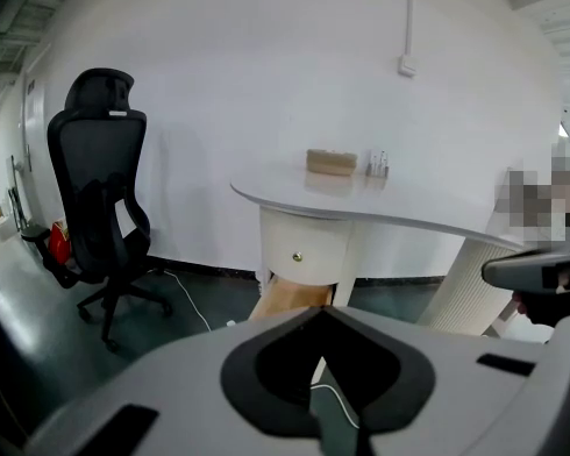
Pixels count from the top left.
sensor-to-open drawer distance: 67 centimetres
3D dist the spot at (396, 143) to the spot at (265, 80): 67 centimetres
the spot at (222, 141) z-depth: 78 centimetres
